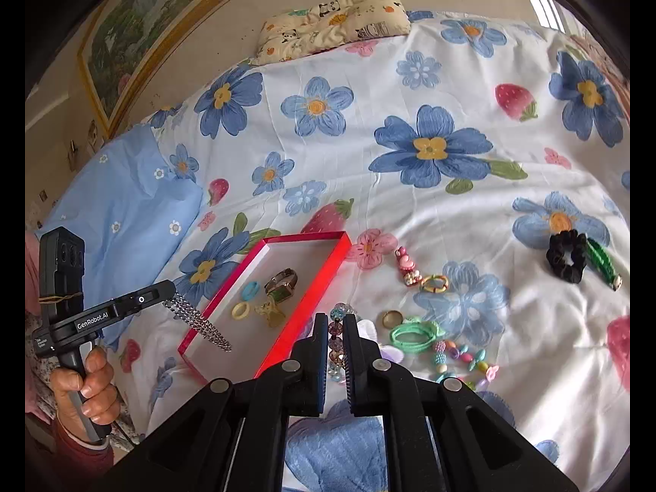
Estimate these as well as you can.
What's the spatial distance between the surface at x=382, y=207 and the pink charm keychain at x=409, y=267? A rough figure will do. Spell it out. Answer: One hundred forty-six millimetres.
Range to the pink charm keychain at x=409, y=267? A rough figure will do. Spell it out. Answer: Two hundred seventy-nine millimetres.
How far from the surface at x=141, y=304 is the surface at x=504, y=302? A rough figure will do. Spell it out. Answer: Three hundred sixty-six millimetres.
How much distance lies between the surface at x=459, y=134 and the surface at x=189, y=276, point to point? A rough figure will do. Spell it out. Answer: Seven hundred fifty millimetres.
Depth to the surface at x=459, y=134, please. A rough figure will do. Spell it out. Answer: Four hundred twenty millimetres.
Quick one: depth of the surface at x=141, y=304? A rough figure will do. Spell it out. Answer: One hundred sixty-one millimetres.
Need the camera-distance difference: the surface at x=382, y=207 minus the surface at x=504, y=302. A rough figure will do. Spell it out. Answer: One hundred eighty-nine millimetres.
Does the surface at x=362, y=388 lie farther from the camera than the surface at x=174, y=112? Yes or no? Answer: No.
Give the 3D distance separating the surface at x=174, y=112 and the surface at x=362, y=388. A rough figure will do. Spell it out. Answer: One thousand one hundred eighteen millimetres.
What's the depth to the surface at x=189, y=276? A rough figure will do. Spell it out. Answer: Five hundred twenty-five millimetres.
